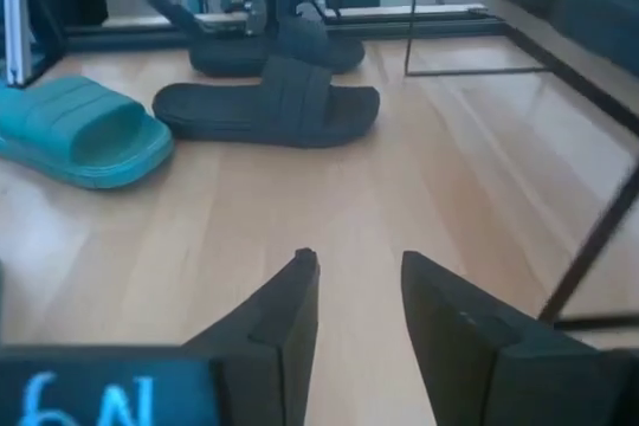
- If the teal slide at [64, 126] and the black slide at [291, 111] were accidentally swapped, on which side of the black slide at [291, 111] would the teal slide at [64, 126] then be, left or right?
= right
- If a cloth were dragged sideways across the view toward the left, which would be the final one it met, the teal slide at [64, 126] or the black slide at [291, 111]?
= the teal slide
